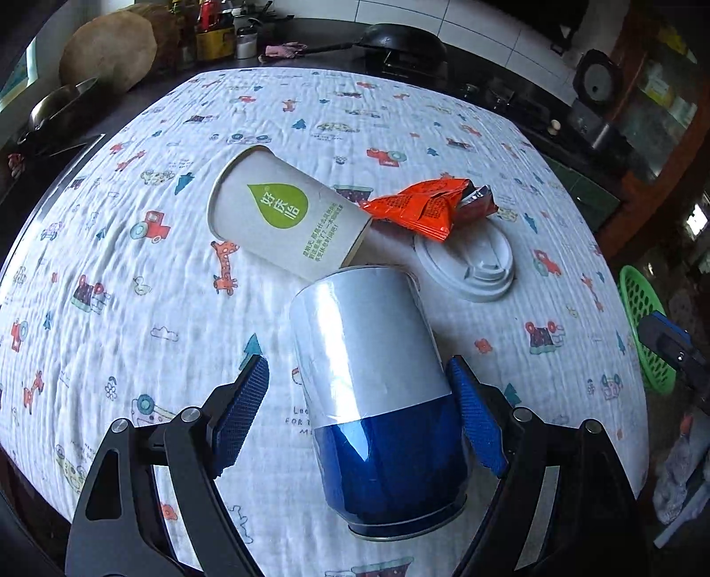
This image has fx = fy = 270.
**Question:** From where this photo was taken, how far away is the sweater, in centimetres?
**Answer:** no sweater in view

**Question:** Is the spot at pixel (357, 160) further away from the camera than the patterned tablecloth at (133, 333)? (yes/no)
**Answer:** yes

**Question:** Tell me the distance from the viewpoint to the orange snack wrapper. Give it in centimetres.
**Answer:** 17.7

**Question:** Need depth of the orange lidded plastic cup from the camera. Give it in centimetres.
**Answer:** no orange lidded plastic cup in this image

**Question:** In this picture, how far from the camera is the white plastic lid, in centimetres?
**Answer:** 18.8

**Question:** Based on this photo, what's the distance between the white paper cup at (284, 218) and the spot at pixel (142, 217), in centimetres?
**Answer:** 16.5

